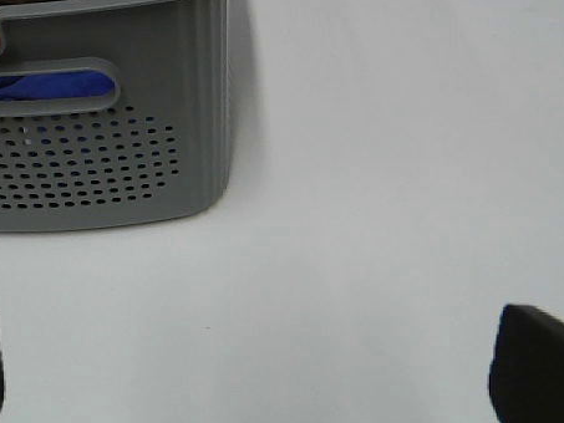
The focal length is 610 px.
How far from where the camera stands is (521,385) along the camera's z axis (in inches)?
4.52

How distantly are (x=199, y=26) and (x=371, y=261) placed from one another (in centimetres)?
20.3

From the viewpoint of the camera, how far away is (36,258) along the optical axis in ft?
1.378

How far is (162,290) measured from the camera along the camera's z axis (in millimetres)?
408

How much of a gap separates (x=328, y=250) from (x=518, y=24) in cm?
33.8

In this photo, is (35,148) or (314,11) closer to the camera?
(35,148)

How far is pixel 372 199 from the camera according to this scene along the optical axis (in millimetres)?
464

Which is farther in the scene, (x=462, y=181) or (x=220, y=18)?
(x=462, y=181)

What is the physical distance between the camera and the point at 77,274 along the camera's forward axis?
414 mm

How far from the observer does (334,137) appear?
1.654 ft

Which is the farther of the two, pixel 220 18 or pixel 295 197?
pixel 295 197

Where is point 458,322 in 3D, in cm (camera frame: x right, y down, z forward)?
(11.2, 7.1, 40.2)

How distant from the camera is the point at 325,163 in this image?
0.486m

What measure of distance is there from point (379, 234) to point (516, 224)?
99 millimetres

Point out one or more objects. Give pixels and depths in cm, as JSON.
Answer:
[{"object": "grey perforated basket", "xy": [64, 167], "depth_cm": 37.1}]

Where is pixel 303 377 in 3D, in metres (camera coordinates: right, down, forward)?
(0.012, 0.100, 0.375)

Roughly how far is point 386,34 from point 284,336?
33.8 cm

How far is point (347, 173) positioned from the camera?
1.576ft
